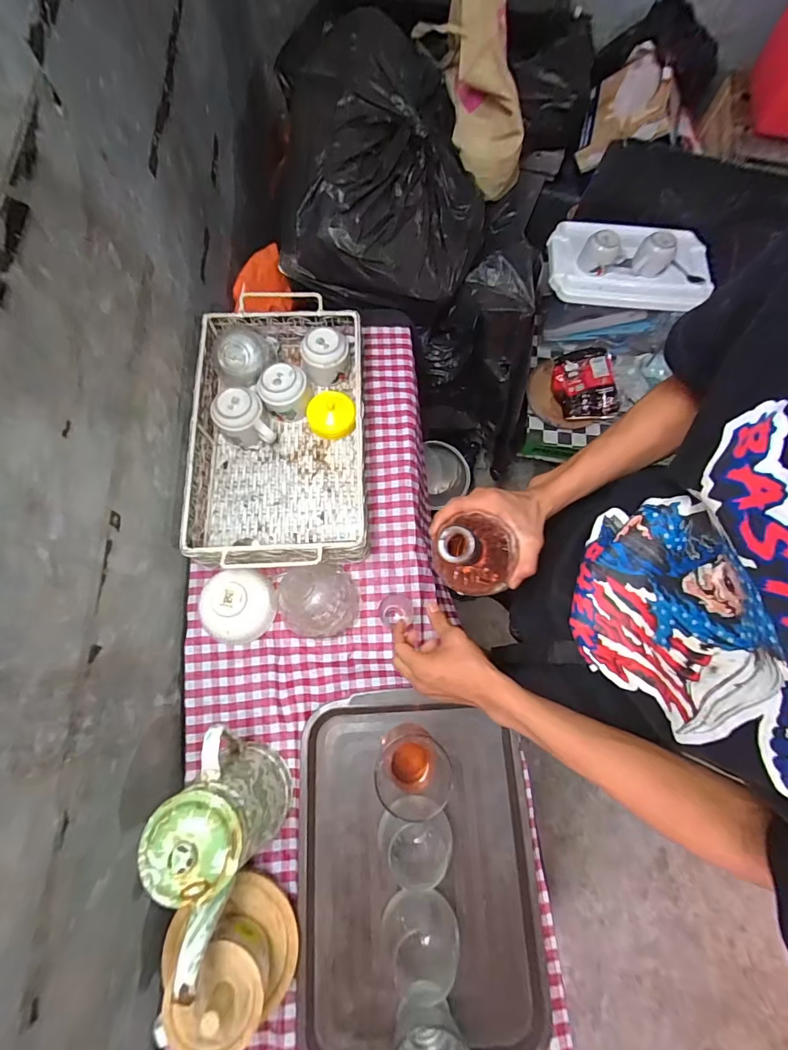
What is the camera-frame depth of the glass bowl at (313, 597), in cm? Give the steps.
Opposite edges: (277, 601), (360, 601)
Physical size across the line of sight ≈ 11.7 cm
Size in the image = 360 − 277 = 83 px
Focal length ≈ 440 px
Depth = focal length × physical size / size in the image = 440 × 11.7 / 83 = 62.0 cm
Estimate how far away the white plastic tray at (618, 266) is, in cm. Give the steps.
Opposite edges: (547, 261), (710, 274)
Physical size across the line of sight ≈ 39.3 cm
Size in the image = √((710 − 547)² + (274 − 261)²) = 164 px
Depth = focal length × physical size / size in the image = 440 × 39.3 / 164 = 105.4 cm
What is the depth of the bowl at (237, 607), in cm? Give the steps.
Opposite edges: (198, 607), (276, 607)
Physical size across the line of sight ≈ 11.1 cm
Size in the image = 276 − 198 = 78 px
Depth = focal length × physical size / size in the image = 440 × 11.1 / 78 = 62.6 cm
